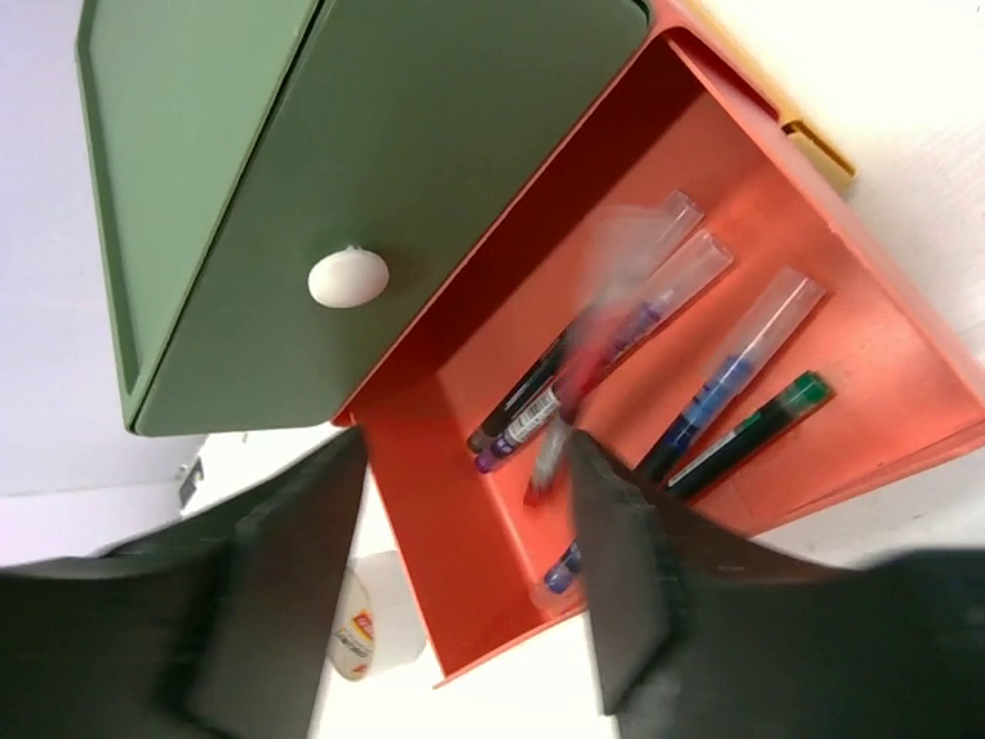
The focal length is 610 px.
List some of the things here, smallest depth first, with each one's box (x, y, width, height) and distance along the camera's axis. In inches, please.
green box with drawer: [78, 0, 570, 436]; 5.2 in
green marker: [666, 371, 168, 128]; 6.8 in
blue pen: [636, 266, 189, 216]; 7.0 in
purple pen: [476, 303, 187, 170]; 8.2 in
purple pen: [466, 192, 237, 262]; 8.3 in
purple pen: [476, 192, 226, 281]; 8.4 in
blue pen: [531, 542, 51, 69]; 9.1 in
black pen: [468, 322, 108, 132]; 9.5 in

